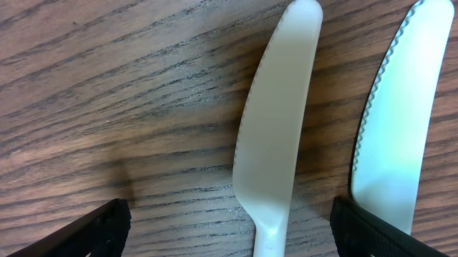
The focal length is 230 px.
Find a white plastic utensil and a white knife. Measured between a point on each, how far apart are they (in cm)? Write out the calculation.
White plastic utensil: pixel (269, 132), depth ≈ 8.7 cm
White knife: pixel (393, 128), depth ≈ 8.1 cm
Gap in the image plane ≈ 4.3 cm
Depth gap = 8.7 − 8.1 = 0.6 cm
Distance = √(gap in the image plane² + depth gap²) = √(4.3² + 0.6²) = 4.3 cm
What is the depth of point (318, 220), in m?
0.098
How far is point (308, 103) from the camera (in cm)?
8.3
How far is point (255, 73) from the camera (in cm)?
8.0
